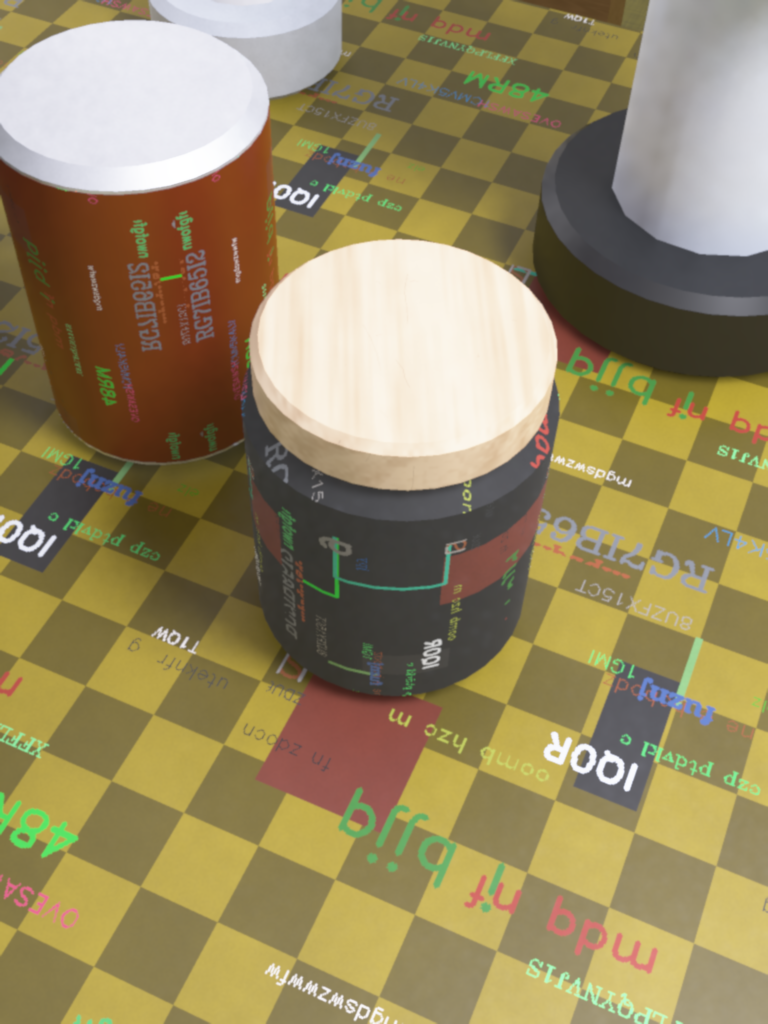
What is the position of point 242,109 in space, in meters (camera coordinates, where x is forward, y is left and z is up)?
(0.319, 0.036, 0.103)

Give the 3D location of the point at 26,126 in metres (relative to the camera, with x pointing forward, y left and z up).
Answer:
(0.313, 0.089, 0.096)

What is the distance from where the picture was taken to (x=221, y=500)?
0.381 m

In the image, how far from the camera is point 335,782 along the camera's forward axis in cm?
32.4

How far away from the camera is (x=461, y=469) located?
0.269 meters

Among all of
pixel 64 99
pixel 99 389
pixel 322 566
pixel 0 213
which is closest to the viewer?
pixel 322 566

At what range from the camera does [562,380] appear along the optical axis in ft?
1.365

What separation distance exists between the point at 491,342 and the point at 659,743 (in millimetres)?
123

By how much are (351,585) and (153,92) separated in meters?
0.138

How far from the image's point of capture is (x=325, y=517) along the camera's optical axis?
280mm

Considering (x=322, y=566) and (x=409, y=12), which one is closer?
(x=322, y=566)

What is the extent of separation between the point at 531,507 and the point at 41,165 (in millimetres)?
145

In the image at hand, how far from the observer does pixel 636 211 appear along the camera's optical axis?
1.345ft

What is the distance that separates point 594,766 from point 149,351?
16.4cm

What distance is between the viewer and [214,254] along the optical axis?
0.330 metres

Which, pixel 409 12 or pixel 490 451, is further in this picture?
pixel 409 12

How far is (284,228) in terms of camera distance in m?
0.461

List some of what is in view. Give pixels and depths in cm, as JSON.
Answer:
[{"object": "jar", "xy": [397, 461], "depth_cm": 26.3}]
